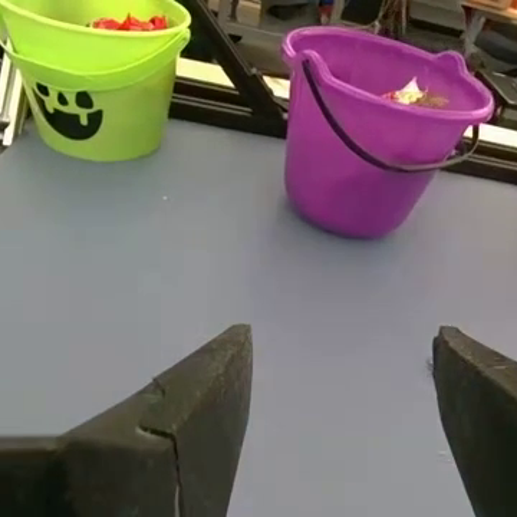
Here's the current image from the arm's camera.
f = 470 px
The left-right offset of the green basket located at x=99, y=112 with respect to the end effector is 171 mm to the left.
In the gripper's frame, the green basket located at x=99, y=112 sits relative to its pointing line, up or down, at 36 mm up.
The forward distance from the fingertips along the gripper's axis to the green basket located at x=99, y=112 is 290 mm.
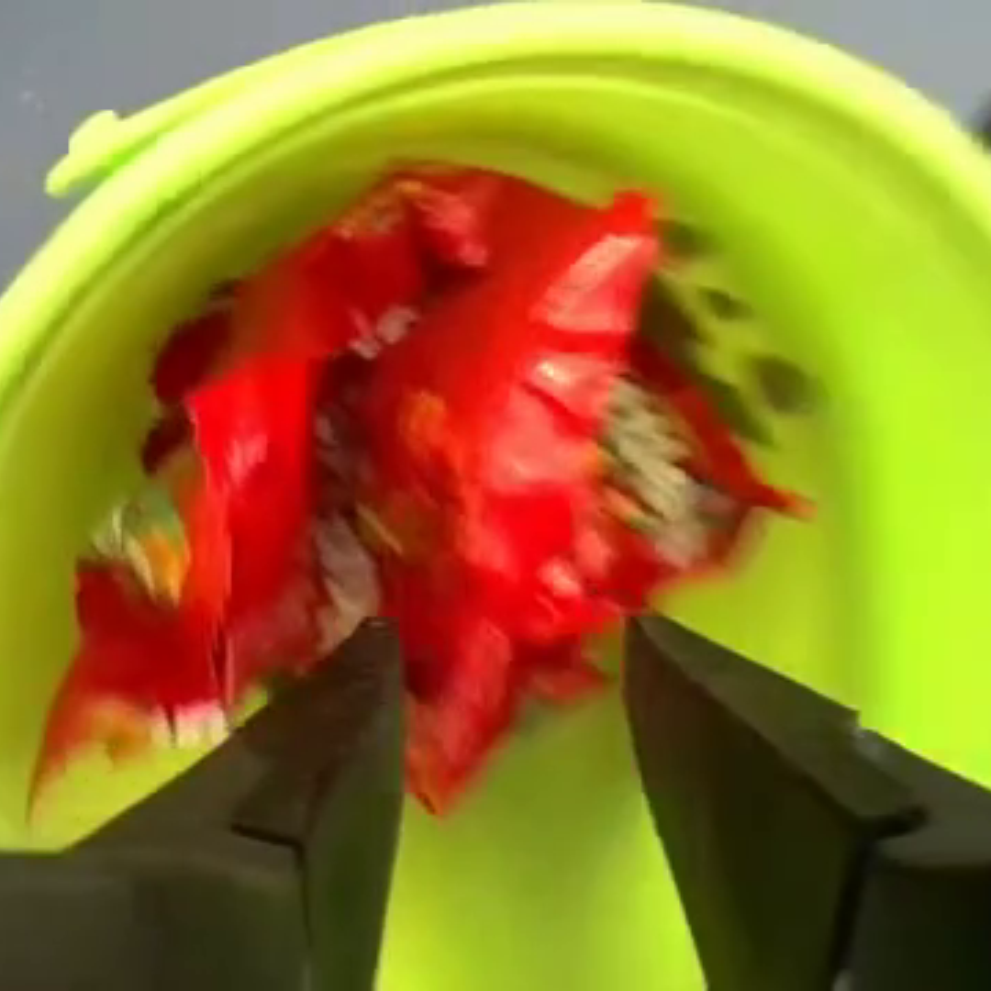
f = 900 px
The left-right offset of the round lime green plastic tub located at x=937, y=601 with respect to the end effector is 66 mm to the right.
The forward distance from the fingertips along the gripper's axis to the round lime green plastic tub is 23 mm.
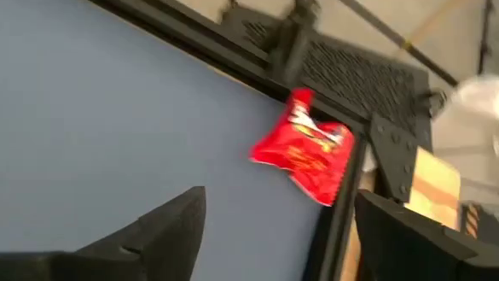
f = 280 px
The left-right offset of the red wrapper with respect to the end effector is 22 mm to the right.
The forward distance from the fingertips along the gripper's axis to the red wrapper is 82 mm.
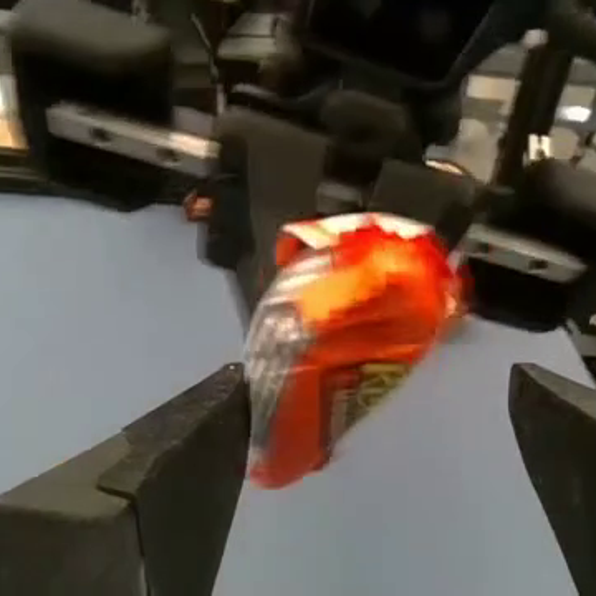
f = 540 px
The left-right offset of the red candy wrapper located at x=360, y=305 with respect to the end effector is 6 mm to the left.
